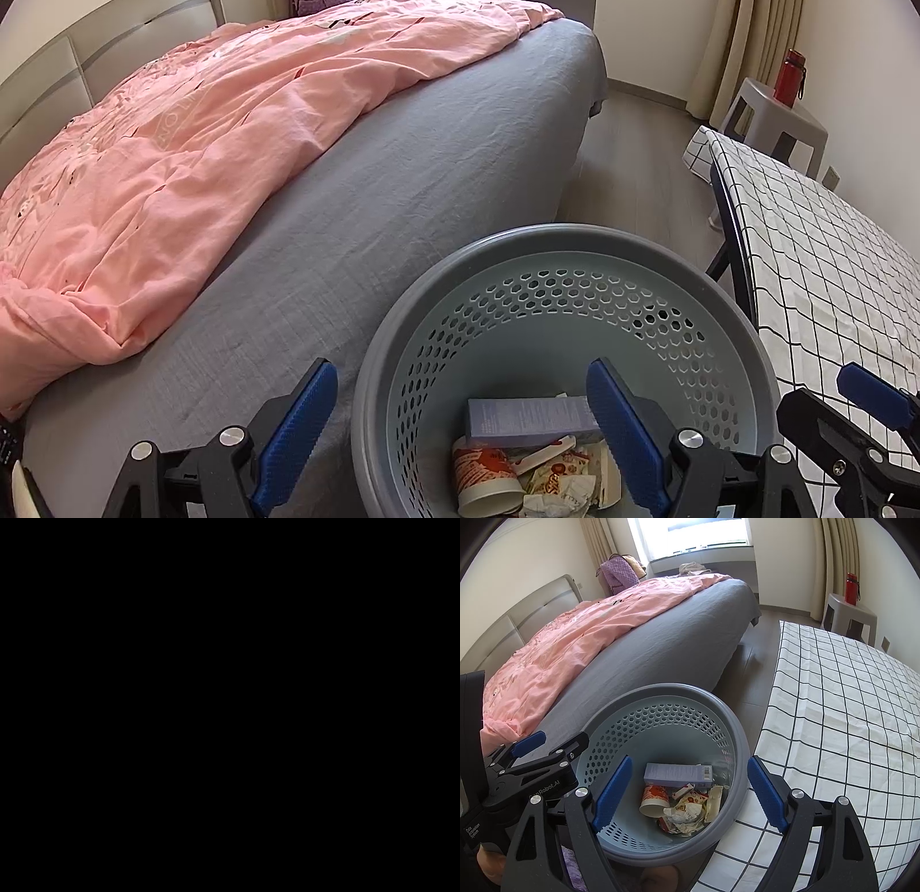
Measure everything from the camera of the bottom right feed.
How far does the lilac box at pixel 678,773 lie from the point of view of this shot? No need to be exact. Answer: 37 cm
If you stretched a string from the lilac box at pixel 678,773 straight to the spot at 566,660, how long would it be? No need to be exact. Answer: 37 cm
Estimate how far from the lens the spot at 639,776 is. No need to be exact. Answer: 38 cm
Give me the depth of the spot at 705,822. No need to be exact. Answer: 31 cm
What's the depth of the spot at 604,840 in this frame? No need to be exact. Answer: 15 cm
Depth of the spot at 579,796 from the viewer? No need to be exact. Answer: 6 cm
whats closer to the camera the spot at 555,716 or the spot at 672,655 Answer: The spot at 555,716
